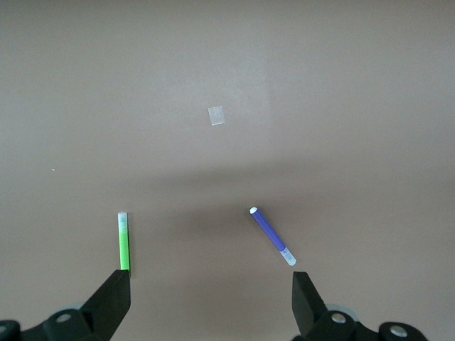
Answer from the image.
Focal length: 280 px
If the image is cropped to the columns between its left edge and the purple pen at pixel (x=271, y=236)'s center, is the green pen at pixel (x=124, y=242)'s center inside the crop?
yes
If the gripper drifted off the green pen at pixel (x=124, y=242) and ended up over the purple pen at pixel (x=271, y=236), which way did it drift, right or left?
right
